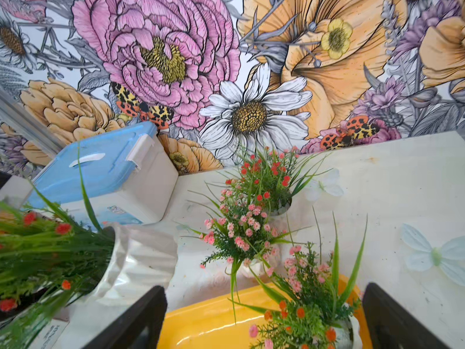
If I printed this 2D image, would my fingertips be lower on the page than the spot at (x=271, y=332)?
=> nope
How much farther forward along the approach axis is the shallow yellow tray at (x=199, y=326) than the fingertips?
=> 143 mm
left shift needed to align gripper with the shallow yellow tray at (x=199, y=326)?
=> yep
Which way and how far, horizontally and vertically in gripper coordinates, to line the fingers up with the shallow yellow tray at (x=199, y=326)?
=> left 112 mm and down 283 mm
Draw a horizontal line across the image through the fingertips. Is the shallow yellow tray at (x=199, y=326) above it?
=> nope
